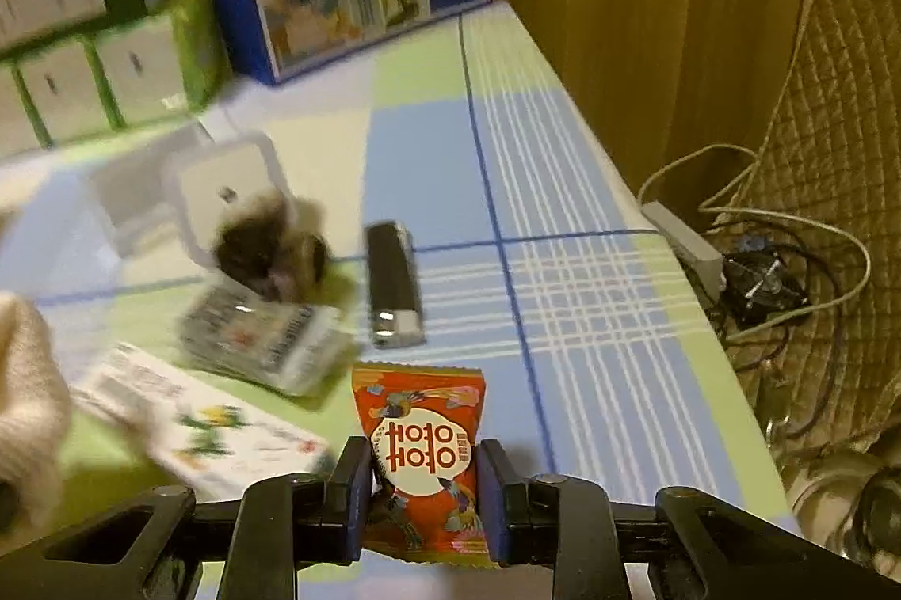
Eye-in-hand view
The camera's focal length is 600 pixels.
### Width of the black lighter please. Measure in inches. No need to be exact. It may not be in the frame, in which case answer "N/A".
Roughly 1 in

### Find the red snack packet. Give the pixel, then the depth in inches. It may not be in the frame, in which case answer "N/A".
column 424, row 452, 5 in

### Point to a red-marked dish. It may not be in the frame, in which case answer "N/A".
N/A

